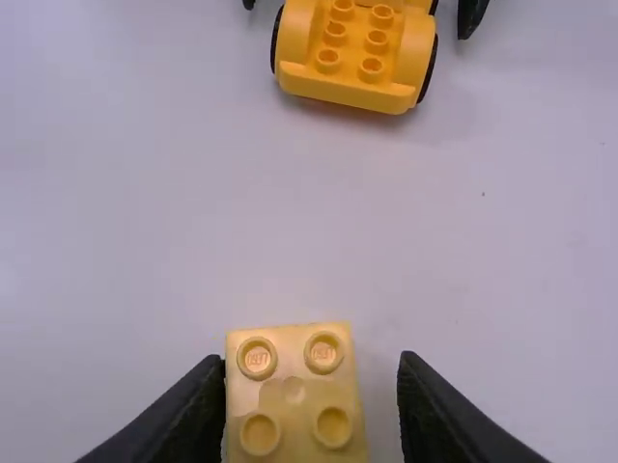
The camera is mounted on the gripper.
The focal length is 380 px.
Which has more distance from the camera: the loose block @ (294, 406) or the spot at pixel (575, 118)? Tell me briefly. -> The spot at pixel (575, 118), by depth.
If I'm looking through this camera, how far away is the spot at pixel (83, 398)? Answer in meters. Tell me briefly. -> Somewhere near 0.102 metres.
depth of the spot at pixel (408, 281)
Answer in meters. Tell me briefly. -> Roughly 0.124 metres.
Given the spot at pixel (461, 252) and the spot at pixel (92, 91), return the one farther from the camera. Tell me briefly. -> The spot at pixel (92, 91) is further away.
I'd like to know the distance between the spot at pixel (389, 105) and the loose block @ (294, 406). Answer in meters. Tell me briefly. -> ~0.108 metres
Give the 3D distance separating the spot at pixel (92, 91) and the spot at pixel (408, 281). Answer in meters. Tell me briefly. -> It comes to 0.145 metres.
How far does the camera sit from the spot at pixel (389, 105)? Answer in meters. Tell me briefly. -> Depth: 0.140 metres.
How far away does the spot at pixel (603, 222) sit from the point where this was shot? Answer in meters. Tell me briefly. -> 0.139 metres.
